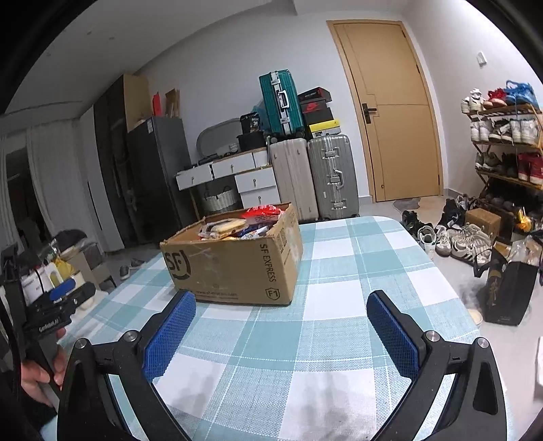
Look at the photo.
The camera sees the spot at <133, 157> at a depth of 181.2 cm.
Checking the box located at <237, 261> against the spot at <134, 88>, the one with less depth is the box located at <237, 261>.
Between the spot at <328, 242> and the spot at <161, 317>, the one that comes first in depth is the spot at <161, 317>.
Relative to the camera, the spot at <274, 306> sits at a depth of 27.6 cm.
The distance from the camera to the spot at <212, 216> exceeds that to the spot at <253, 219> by 9.1 cm.
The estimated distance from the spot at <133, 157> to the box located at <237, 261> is 243.0 cm.
